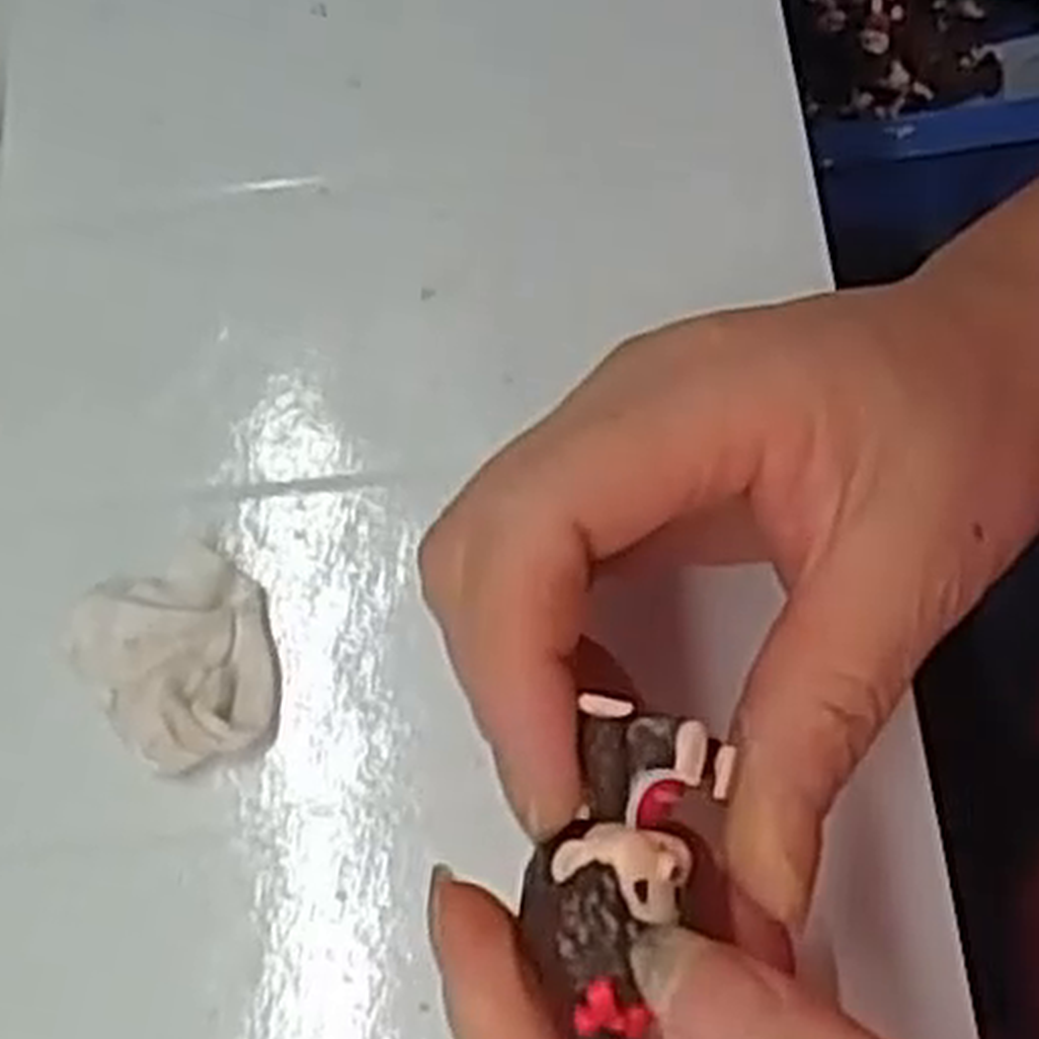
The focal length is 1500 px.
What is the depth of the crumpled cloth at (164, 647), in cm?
28.5
